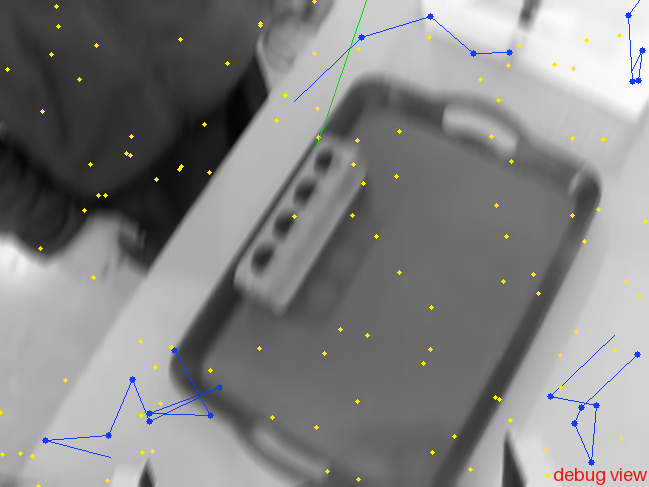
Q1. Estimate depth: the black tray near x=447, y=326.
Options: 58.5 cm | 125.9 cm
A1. 58.5 cm

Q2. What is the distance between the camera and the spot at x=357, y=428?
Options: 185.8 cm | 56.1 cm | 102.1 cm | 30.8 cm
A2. 56.1 cm

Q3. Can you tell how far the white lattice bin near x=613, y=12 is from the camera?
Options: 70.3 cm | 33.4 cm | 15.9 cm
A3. 70.3 cm

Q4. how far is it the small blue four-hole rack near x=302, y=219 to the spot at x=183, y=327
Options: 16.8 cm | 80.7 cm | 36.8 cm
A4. 16.8 cm

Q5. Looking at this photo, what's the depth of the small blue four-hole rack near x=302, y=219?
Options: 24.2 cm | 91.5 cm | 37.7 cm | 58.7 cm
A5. 58.7 cm

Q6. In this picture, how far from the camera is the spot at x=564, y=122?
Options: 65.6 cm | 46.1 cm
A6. 65.6 cm

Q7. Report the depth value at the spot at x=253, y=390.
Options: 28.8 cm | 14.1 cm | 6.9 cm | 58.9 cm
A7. 58.9 cm

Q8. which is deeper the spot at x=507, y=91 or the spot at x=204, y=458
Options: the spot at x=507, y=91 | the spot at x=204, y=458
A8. the spot at x=507, y=91

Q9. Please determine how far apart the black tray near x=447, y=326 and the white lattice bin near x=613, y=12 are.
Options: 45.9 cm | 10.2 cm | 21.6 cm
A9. 45.9 cm

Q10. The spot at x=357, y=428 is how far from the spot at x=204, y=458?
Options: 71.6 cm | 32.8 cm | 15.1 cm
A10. 15.1 cm

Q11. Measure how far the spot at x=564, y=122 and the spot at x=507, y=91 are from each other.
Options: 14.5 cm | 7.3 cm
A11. 7.3 cm

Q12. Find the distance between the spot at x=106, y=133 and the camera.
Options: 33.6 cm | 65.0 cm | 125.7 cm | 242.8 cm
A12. 65.0 cm

